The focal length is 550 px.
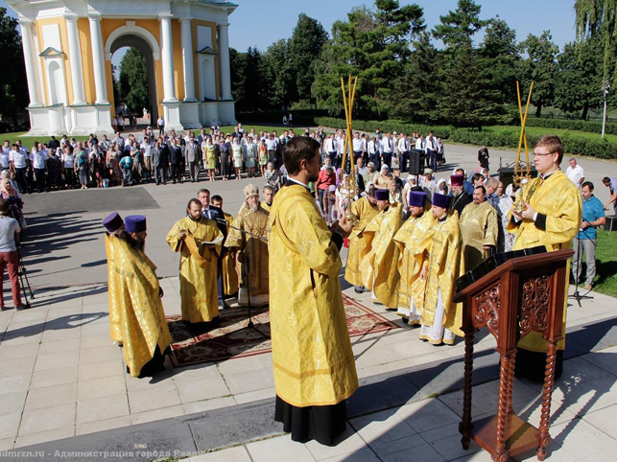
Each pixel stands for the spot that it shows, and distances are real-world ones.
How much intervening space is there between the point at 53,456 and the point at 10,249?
5156 mm

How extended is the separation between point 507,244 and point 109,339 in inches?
267

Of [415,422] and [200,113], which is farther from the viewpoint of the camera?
[200,113]

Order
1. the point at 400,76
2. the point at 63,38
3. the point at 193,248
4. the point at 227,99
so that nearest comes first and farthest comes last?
the point at 193,248
the point at 63,38
the point at 227,99
the point at 400,76

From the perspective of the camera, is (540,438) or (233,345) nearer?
(540,438)

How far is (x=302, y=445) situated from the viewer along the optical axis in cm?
456

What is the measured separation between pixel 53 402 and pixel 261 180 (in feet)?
58.7

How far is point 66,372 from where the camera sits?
6371mm

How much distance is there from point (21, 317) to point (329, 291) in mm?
5925

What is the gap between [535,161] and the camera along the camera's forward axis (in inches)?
207

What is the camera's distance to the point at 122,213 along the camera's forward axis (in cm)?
1697

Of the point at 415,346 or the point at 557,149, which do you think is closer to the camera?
the point at 557,149

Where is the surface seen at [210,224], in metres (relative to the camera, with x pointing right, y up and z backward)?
(-1.36, 0.09, -7.65)

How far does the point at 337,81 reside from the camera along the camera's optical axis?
47.2 meters

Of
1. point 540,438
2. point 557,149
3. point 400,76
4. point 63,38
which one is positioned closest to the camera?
point 540,438

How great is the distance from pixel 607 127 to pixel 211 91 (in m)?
30.4

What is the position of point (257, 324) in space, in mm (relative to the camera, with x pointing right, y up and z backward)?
(-727, -1337, -7877)

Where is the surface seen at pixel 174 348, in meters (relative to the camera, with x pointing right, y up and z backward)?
(-1.73, -1.51, -7.08)

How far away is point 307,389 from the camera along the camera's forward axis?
14.4ft

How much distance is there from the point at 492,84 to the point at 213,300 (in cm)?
4772

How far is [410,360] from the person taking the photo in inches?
256

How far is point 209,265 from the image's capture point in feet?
24.9

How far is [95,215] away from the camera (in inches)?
658
